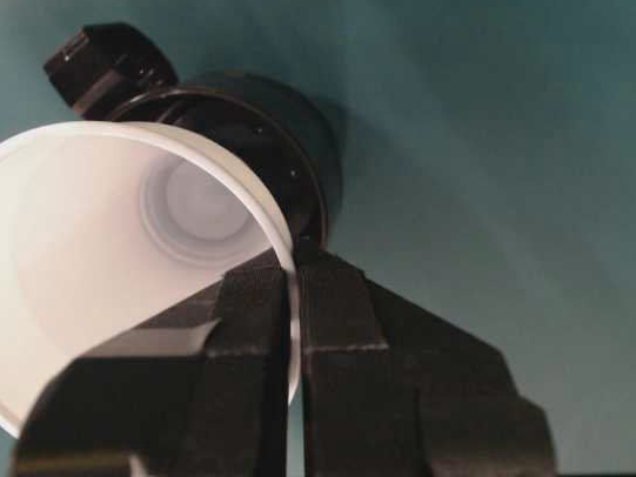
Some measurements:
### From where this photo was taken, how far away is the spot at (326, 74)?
About 25.8cm.

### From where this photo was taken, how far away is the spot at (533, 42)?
About 24.7cm.

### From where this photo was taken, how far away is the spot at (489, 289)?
About 27.5cm.

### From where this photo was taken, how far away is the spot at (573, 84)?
About 25.0cm.

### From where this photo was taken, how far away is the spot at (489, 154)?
About 26.0cm.

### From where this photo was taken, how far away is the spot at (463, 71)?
About 25.3cm.

